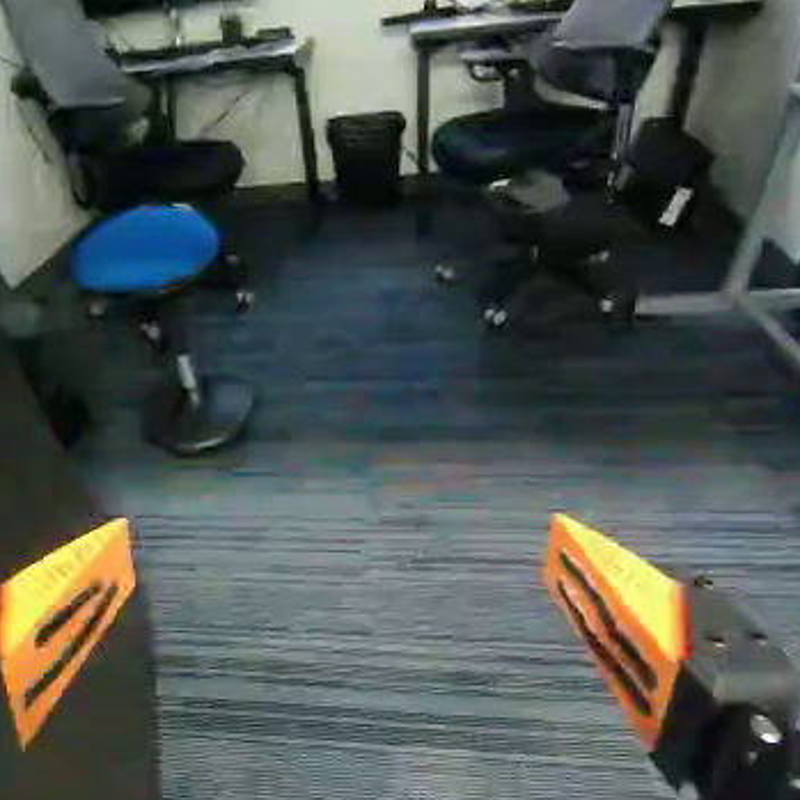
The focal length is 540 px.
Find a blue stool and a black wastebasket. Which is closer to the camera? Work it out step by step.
Blue stool: pixel (143, 253), depth ≈ 113.6 cm
Black wastebasket: pixel (363, 138), depth ≈ 251.0 cm
Comparison: 113.6 < 251.0
Answer: blue stool
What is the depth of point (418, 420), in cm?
147.8
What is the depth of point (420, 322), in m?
1.872
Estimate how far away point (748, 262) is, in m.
1.543
